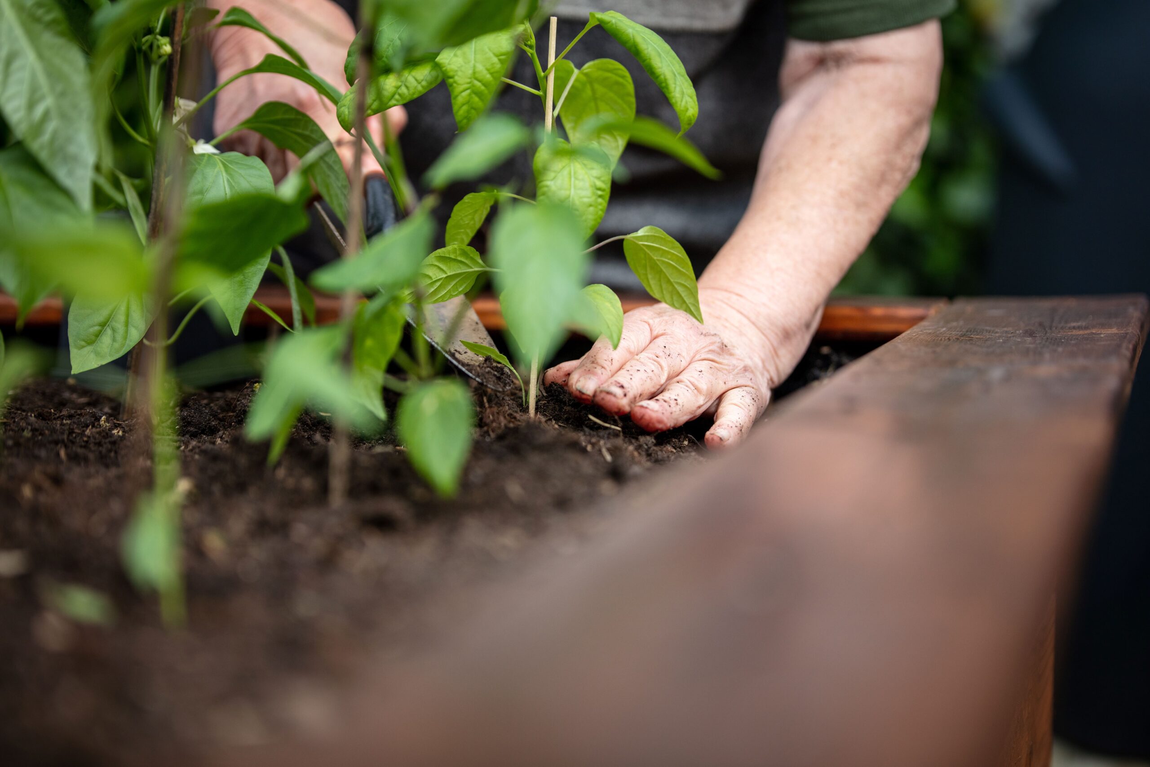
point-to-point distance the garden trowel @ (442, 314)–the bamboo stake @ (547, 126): 246 mm
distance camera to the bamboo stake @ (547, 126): 731 mm
